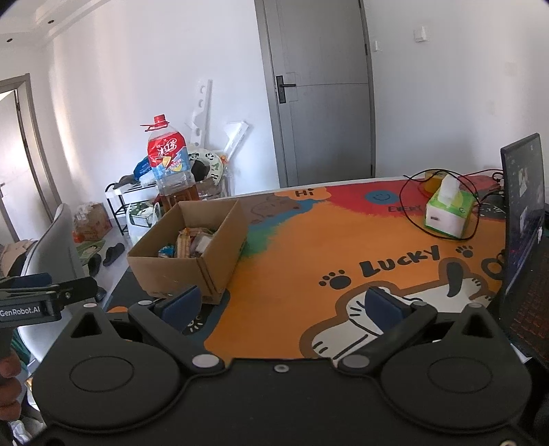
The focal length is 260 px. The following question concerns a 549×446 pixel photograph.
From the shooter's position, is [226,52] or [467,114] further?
[226,52]

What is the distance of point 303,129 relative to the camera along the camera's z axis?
6.612 ft

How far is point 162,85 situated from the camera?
1730mm

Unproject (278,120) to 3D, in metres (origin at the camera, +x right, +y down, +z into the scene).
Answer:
(-0.029, -0.859, 1.964)

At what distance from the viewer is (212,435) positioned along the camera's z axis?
3.4 cm

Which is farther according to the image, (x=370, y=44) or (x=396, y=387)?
(x=370, y=44)

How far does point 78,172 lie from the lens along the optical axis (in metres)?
2.04

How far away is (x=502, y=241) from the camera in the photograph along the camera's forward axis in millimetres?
419

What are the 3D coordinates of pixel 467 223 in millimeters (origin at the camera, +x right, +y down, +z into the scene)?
(442, -5, 494)

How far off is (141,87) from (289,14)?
1362 millimetres

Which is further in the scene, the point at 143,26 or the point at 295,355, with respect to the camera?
the point at 143,26

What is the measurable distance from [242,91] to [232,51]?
0.36m

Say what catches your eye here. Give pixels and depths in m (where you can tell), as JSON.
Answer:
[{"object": "laptop", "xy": [522, 219]}, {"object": "green tissue box", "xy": [447, 209], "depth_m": 0.453}]

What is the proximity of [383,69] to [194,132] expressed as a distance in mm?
1554

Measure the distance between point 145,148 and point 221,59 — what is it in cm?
102.7

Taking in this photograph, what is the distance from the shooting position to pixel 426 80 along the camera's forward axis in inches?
41.58

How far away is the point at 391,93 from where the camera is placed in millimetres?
1527

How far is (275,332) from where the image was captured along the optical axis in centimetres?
34.5
